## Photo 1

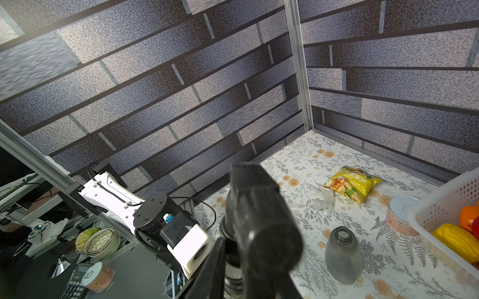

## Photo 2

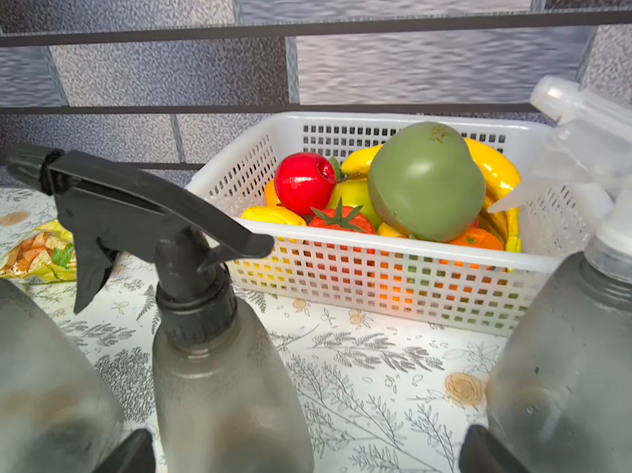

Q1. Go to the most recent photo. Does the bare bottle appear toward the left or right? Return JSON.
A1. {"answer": "left"}

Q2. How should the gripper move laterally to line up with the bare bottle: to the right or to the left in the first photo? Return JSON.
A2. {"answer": "right"}

